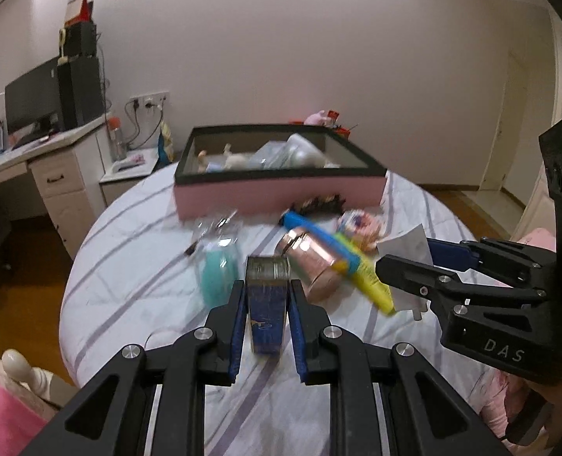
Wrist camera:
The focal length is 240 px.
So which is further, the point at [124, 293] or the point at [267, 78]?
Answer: point at [267, 78]
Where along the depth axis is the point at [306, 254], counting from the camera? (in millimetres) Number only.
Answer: 196
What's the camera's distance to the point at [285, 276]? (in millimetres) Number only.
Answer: 104
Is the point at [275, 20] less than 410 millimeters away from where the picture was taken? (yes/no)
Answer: no
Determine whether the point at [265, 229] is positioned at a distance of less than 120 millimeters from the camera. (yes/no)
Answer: no
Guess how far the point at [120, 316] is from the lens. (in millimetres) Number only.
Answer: 157
